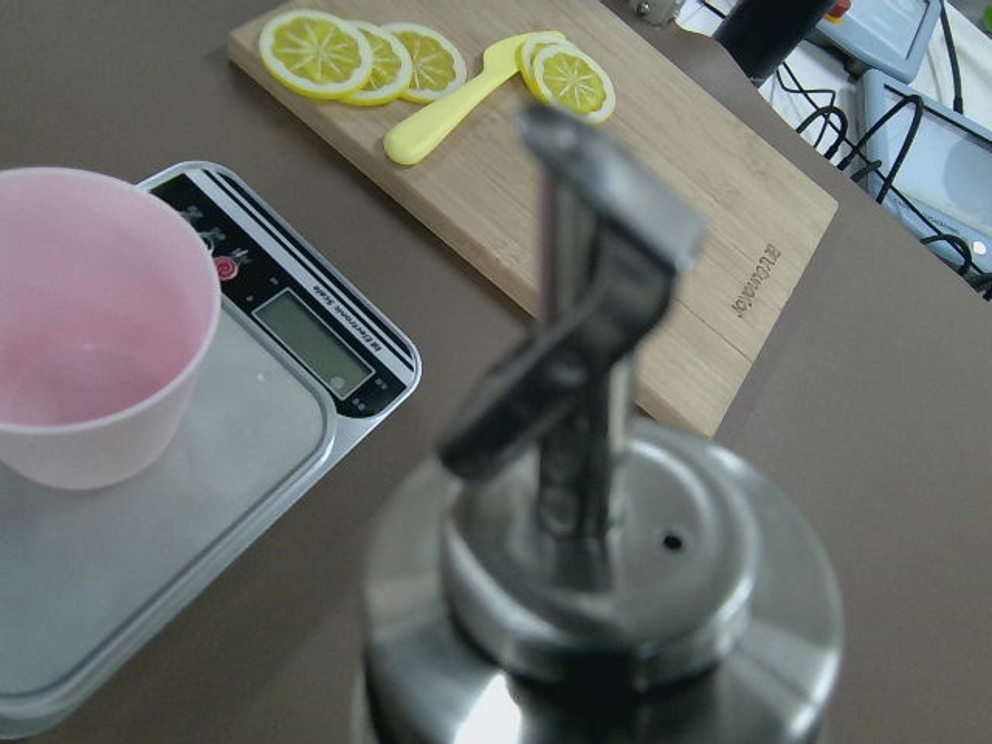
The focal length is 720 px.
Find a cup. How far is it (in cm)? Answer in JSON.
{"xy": [109, 278], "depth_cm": 22.4}
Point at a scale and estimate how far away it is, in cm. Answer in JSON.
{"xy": [307, 368], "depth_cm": 30.3}
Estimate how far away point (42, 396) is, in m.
0.245
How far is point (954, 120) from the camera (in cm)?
78.7
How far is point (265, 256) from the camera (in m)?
0.317
